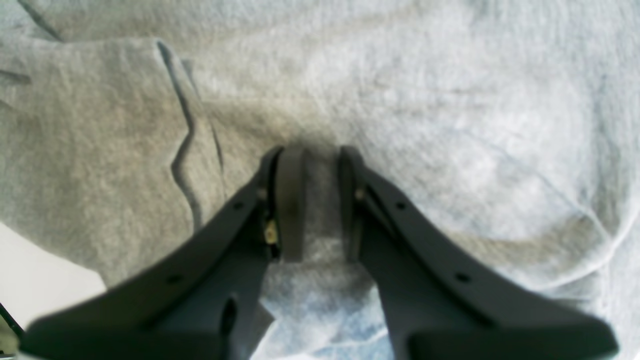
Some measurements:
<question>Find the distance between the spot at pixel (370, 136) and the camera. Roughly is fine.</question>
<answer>About 5 inches</answer>
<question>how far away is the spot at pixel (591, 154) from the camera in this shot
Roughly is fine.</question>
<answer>About 4 inches</answer>
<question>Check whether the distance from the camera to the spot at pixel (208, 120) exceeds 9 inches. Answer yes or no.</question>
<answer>No</answer>
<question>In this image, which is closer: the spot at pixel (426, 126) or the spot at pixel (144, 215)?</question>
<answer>The spot at pixel (426, 126)</answer>
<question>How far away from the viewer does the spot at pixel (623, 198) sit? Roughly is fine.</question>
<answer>About 4 inches</answer>
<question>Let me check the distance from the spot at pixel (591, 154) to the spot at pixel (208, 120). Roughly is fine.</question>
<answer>About 6 inches</answer>
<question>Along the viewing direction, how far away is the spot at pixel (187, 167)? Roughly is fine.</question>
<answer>About 5 inches</answer>
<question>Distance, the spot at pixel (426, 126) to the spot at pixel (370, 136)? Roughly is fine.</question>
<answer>About 1 inch</answer>
